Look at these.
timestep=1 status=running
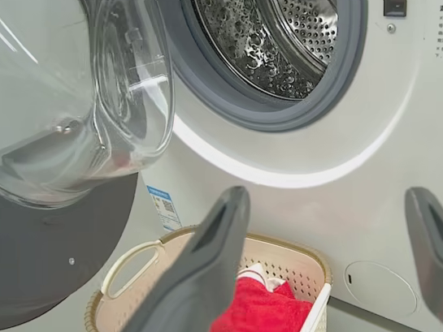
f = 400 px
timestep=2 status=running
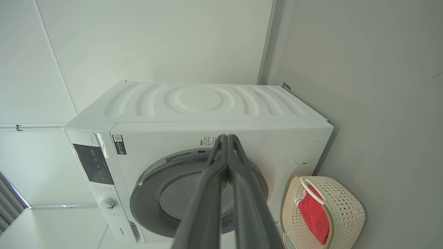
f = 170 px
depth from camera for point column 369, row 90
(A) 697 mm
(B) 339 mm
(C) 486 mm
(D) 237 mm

B

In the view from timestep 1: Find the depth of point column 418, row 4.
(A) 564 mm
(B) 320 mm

B

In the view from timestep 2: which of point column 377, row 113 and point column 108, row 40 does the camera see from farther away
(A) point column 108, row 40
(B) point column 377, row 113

A

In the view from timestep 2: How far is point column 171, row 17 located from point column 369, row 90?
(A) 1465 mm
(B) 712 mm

B

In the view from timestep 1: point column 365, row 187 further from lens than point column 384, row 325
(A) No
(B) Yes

A

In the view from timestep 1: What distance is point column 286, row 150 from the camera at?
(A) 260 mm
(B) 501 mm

B

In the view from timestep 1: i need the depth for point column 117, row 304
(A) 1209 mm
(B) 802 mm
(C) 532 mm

C

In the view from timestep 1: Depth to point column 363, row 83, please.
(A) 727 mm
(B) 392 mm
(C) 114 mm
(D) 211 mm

B

